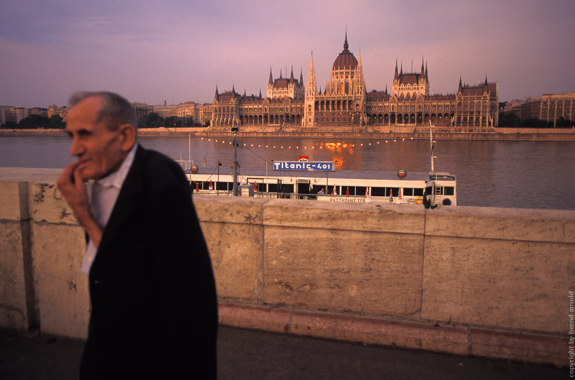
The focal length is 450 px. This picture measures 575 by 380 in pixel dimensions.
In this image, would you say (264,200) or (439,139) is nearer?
(264,200)

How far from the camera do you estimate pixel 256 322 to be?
7.63 ft

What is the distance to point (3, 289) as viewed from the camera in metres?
2.28

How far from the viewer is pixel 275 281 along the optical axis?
2426mm

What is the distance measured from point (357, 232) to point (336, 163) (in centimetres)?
3193

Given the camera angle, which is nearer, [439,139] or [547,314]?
[547,314]

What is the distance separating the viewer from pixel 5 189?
219 cm

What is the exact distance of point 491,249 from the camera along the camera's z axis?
7.10 ft

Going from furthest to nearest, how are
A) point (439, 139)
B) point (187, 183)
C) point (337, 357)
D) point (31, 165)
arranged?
point (439, 139) → point (31, 165) → point (337, 357) → point (187, 183)

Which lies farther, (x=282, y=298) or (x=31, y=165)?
(x=31, y=165)

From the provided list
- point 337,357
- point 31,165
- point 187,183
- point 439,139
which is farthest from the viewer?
point 439,139

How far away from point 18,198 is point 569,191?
28.4m

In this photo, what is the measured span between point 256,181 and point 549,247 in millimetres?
12334

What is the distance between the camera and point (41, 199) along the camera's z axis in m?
2.23

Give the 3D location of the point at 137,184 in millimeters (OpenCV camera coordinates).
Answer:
(-339, -11, 1023)

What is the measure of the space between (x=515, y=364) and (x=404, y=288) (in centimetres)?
58

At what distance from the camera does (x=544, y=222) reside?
2.10 metres

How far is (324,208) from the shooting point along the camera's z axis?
89.8 inches

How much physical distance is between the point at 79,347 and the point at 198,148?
53.3m

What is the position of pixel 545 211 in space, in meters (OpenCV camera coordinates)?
(1.27, 0.11, 2.22)

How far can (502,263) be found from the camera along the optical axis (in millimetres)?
2163

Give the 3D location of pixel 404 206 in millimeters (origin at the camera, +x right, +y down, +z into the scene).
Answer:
(599, 83, 2316)

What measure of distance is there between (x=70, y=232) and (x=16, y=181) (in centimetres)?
35
